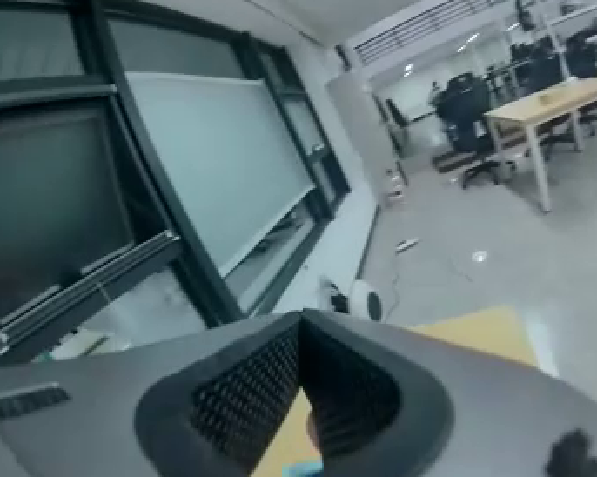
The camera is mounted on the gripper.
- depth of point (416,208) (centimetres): 312
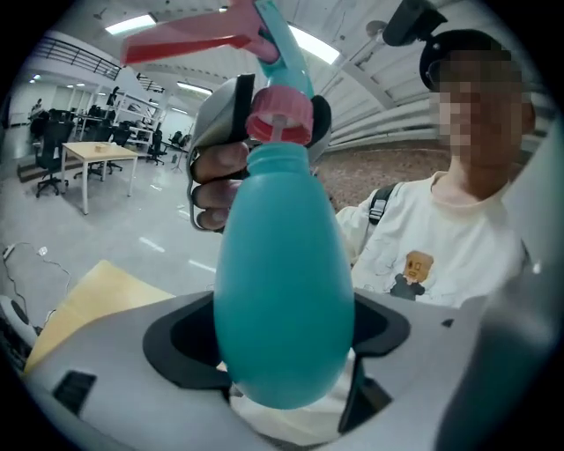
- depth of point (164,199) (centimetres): 215
